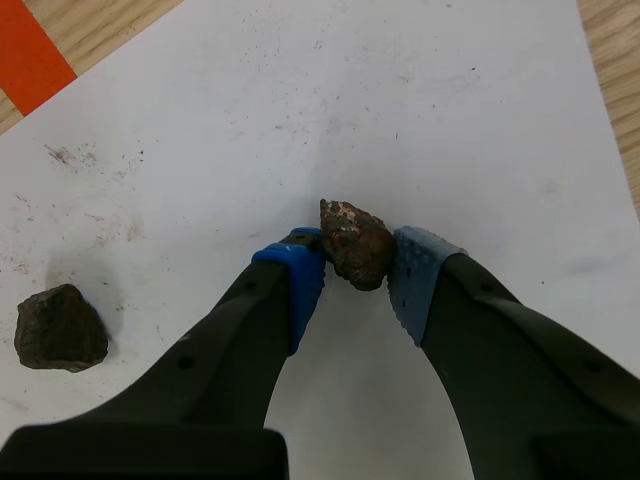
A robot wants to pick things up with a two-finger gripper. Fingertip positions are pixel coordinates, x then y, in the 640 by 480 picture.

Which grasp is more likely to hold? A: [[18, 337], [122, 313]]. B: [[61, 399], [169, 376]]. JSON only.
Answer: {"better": "A", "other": "misses"}

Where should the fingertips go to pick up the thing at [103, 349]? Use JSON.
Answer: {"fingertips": [[33, 256], [101, 385]]}

